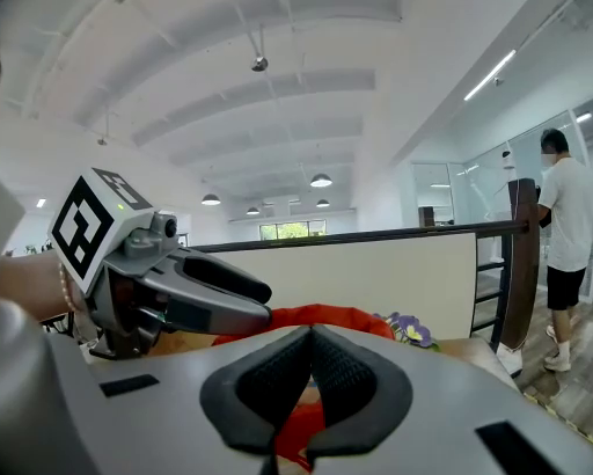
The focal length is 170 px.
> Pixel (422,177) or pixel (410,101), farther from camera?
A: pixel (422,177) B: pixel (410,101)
A
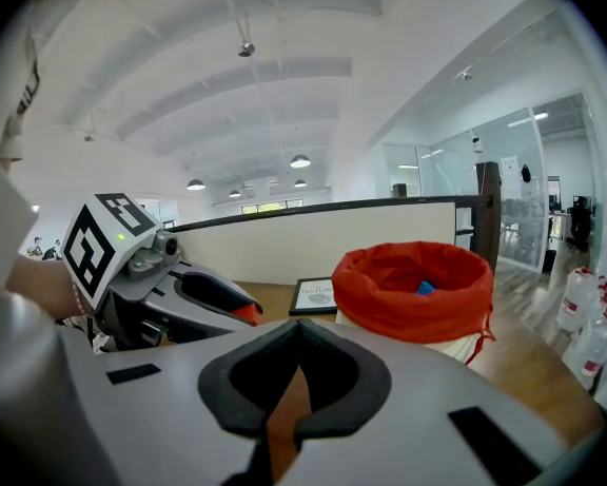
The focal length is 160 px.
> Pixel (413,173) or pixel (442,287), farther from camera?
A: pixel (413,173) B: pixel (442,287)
A
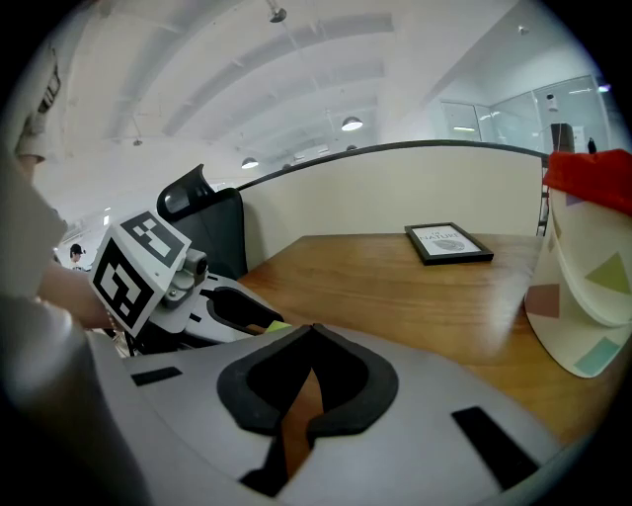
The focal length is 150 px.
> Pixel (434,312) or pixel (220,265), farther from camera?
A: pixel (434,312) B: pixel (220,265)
B
